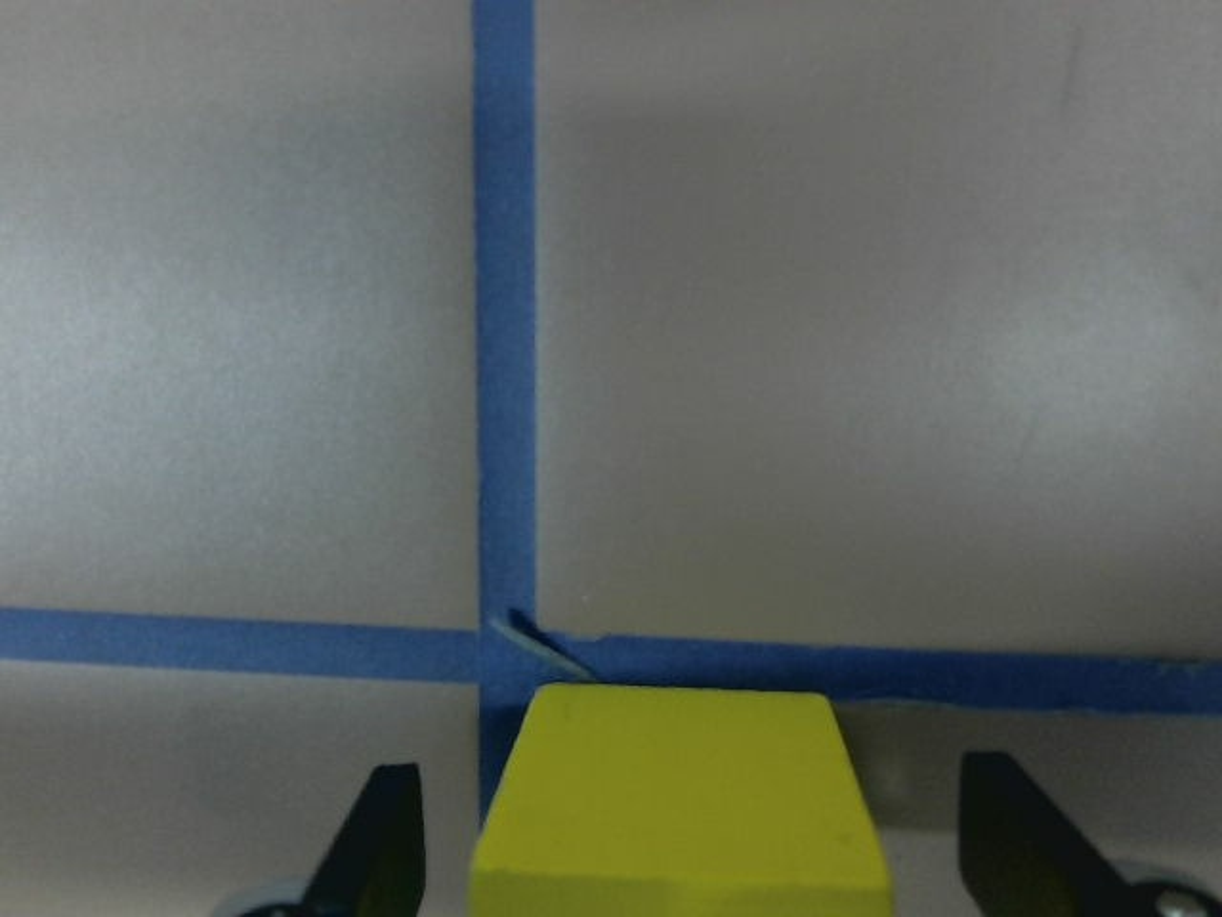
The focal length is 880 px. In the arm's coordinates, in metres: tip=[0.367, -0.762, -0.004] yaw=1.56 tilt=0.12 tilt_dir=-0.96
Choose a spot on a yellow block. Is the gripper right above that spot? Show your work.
Yellow block: pixel (682, 799)
Going straight down, the gripper lands at: (685, 767)
Error right in the picture ≈ 0.000 m
Error up in the picture ≈ 0.013 m, after correcting for the viewing angle (in raw pixels, the point is below the landing spot)
Picture right, in the arm's axes = (cos(yaw), sin(yaw)) = (cos(1.56), sin(1.56)) = (0.011, 1.000)
Picture up, in the arm's axes = (-sin(yaw), cos(yaw)) = (-1.000, 0.011)
Move = error right × picture right + error up × picture up = 0.000 × (0.011, 1.000) + 0.013 × (-1.000, 0.011) = (-0.013, 0.000) m
Goal = tip + move = (0.367, -0.762) + (-0.013, 0.000) = (0.354, -0.762) m
Length of the move = √((-0.013)² + 0.000²) = 0.013 m
Lined up (within 0.02 m)? 0.013 < 0.02, so yes
